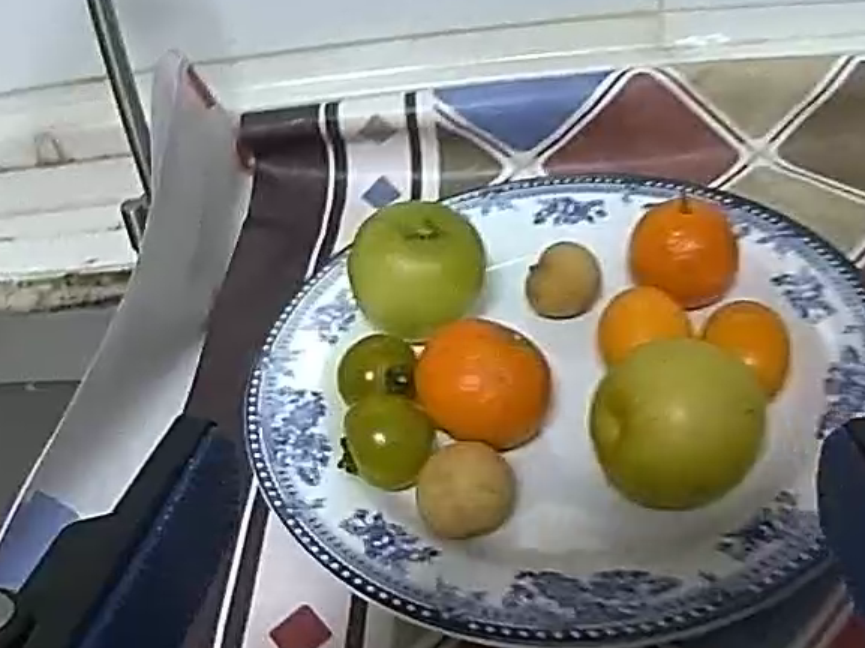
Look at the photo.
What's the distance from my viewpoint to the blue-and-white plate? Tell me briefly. Its depth is about 23.7 centimetres.
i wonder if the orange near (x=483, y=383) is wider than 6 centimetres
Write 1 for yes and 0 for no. 0
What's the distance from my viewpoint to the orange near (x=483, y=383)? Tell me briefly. It's roughly 26.5 centimetres from the lens.
